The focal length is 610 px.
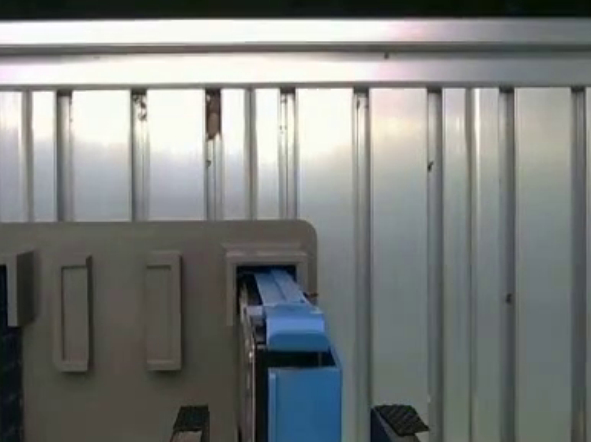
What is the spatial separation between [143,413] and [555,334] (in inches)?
8.94

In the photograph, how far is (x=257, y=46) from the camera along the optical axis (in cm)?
32.3

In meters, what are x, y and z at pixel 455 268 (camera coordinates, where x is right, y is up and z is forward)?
(0.087, -0.026, 0.339)

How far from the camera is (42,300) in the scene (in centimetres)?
31.0

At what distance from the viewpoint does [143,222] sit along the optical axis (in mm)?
314

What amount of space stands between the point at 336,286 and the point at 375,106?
10.0 cm

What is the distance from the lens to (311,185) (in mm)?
330

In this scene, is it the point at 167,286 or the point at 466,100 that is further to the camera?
the point at 466,100

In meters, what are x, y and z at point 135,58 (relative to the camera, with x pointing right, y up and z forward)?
(-0.086, 0.087, 0.319)

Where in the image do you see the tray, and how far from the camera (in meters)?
(121,268), 0.313 meters

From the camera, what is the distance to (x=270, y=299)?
0.670 feet

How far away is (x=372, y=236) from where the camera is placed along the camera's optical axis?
13.15 inches

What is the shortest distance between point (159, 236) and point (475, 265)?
17.1 centimetres

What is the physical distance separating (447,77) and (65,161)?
21.2cm

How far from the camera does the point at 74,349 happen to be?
0.306m

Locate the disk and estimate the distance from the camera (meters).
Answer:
(280, 346), 0.167 meters

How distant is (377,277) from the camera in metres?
0.335

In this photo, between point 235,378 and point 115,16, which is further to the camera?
point 115,16

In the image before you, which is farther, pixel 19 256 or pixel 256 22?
pixel 256 22
